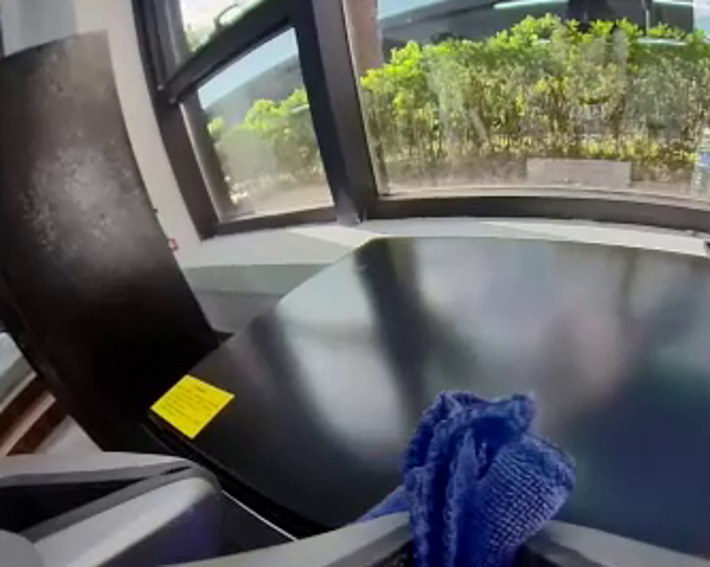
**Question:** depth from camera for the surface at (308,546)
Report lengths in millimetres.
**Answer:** 70 mm

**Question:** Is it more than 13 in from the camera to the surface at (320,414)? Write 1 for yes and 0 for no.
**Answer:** 0

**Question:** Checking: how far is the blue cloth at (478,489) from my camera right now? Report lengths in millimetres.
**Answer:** 65 mm

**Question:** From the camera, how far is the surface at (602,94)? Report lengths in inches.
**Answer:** 21.8 in

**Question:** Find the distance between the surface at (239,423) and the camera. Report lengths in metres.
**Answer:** 0.203 m

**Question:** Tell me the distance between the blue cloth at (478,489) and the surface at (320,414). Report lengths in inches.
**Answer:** 5.3 in

